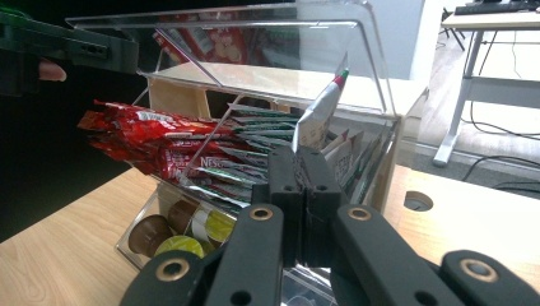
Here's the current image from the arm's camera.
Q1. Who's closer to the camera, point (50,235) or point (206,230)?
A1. point (206,230)

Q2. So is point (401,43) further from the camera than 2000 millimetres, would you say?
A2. no

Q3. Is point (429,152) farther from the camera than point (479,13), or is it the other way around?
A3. point (429,152)

